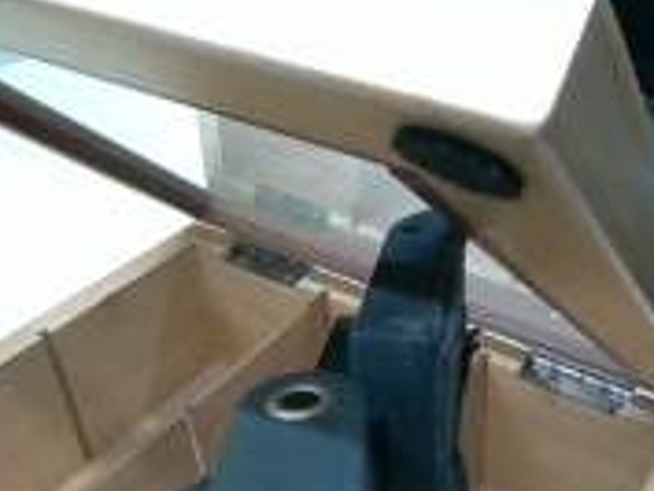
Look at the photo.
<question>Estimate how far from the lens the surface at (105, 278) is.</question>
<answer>330 millimetres</answer>
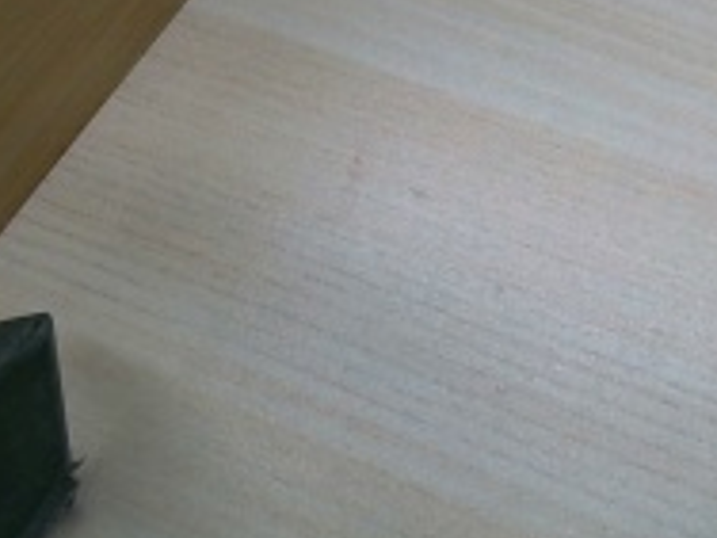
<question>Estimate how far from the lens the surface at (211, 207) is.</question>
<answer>117 millimetres</answer>
